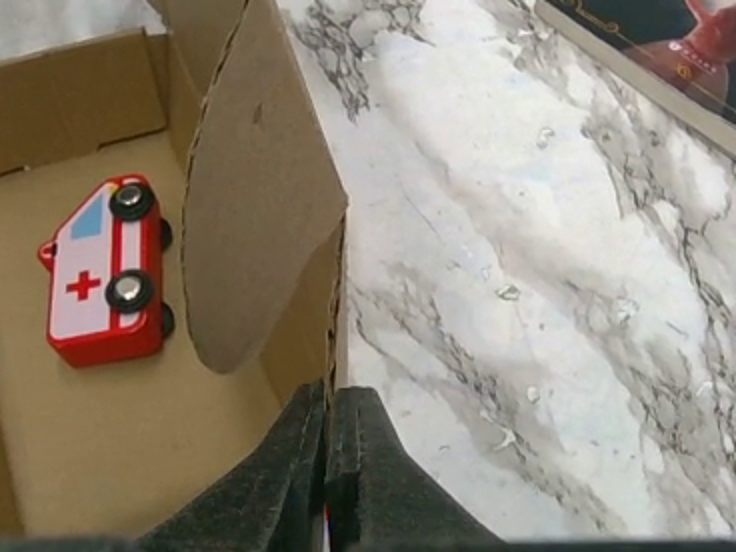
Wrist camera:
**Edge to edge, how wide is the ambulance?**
The ambulance: about 3.7 cm.

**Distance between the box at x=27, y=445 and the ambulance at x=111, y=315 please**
That's roughly 5.2 cm.

